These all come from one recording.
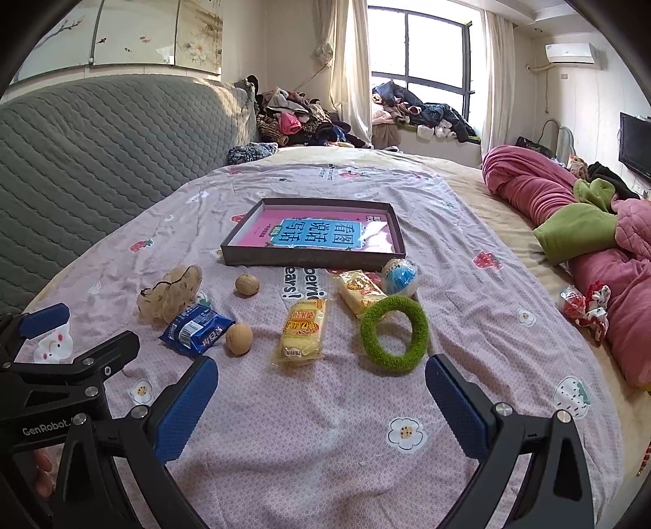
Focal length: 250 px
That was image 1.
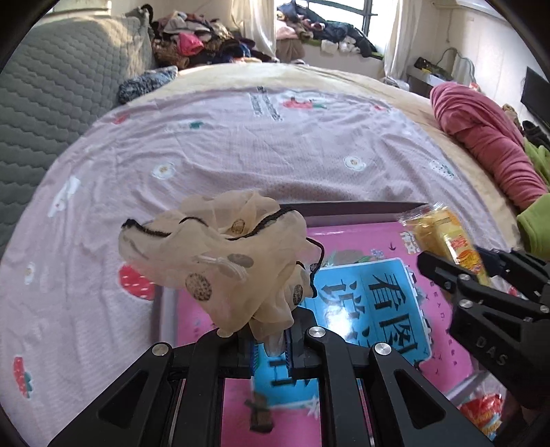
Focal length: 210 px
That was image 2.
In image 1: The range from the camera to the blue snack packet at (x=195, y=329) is 24.6 centimetres.
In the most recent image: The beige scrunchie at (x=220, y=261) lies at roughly 6.8 centimetres from the camera.
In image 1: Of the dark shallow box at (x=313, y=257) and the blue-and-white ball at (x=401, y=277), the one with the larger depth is the dark shallow box.
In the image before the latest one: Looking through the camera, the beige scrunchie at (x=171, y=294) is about 26.2 centimetres away.
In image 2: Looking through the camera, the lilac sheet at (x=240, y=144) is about 29.3 centimetres away.
